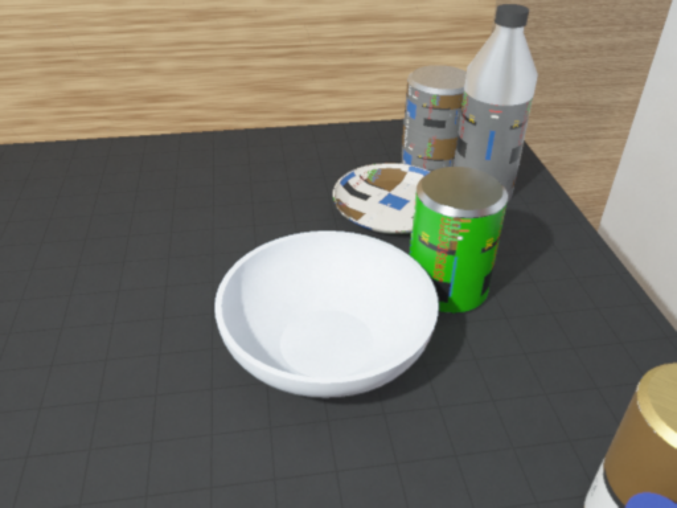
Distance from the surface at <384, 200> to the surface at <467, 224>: 20.7 cm
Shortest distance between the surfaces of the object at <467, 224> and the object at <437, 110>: 15.0 cm
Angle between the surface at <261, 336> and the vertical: 57 deg
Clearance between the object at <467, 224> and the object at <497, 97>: 10.7 cm
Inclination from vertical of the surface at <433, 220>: 0 deg
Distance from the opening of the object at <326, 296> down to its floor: 5.1 cm
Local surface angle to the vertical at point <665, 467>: 0 deg
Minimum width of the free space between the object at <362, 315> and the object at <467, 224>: 0.7 cm
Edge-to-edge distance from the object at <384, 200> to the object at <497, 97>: 0.9 cm
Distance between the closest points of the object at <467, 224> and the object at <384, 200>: 3.5 cm
